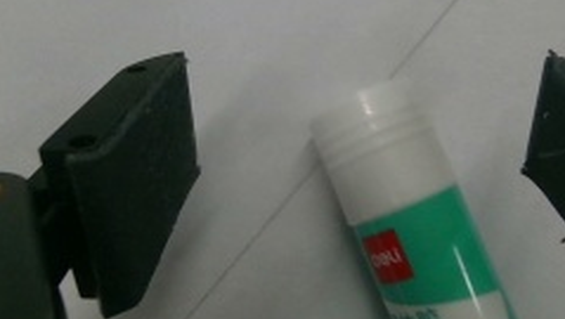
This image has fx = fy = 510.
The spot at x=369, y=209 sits 10.8 centimetres from the camera.
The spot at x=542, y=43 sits 13.9 centimetres from the camera.
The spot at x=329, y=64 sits 13.3 centimetres from the camera.
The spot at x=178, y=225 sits 12.3 centimetres from the camera.
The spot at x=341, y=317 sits 12.3 centimetres from the camera.
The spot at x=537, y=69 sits 13.8 centimetres from the camera.
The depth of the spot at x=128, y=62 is 12.9 centimetres.
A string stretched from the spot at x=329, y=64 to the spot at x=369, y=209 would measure 4.4 centimetres.
